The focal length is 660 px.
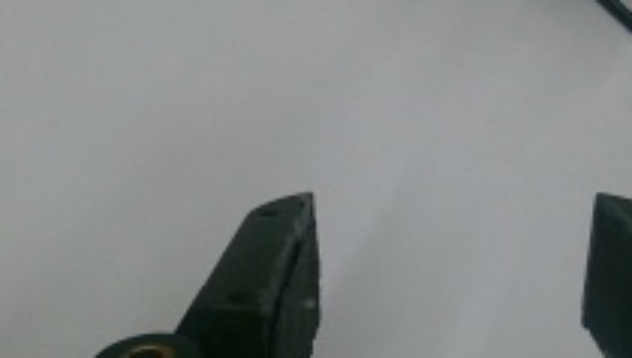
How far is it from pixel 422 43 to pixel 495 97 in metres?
0.039

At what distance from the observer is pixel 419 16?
0.915 feet

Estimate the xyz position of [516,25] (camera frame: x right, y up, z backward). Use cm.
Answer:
(8.7, 6.7, -27.9)

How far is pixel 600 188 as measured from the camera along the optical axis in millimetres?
234

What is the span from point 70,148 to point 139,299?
0.063 meters

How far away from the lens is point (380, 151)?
0.240 m

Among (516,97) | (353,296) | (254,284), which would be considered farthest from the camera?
(516,97)

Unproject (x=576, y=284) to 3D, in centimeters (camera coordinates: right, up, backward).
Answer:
(8.9, -3.6, -21.2)

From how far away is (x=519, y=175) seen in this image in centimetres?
23.5

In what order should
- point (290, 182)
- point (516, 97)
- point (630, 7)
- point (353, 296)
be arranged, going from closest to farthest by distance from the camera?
1. point (353, 296)
2. point (290, 182)
3. point (516, 97)
4. point (630, 7)

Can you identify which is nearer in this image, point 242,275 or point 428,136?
point 242,275

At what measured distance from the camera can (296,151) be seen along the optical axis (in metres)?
0.238

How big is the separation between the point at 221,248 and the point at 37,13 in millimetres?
127

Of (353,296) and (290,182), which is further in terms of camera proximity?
(290,182)

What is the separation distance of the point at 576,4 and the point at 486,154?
3.97 inches

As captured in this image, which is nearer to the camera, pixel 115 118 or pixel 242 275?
pixel 242 275

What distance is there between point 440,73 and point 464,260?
0.083 m

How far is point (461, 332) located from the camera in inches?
7.96

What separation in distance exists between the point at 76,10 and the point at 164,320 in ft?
0.450

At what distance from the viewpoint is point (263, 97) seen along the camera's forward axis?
25.1 centimetres

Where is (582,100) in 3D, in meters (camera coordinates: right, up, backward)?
(0.109, 0.032, -0.257)

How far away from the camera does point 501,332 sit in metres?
0.202

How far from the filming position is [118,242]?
217mm
